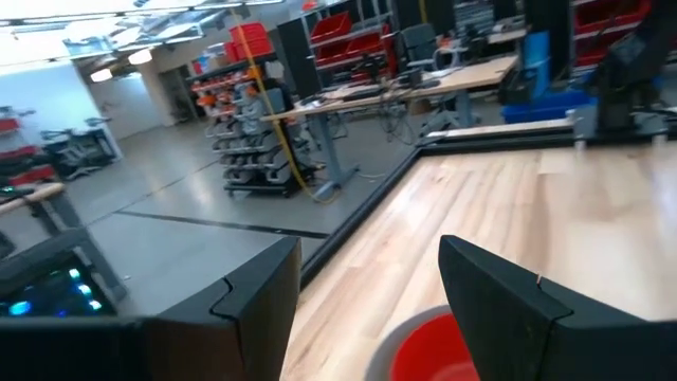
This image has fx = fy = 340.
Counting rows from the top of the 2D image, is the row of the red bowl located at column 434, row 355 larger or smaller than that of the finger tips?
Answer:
larger
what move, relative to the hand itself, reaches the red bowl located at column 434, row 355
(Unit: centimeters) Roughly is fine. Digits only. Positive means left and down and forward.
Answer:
(-6, 16, 11)
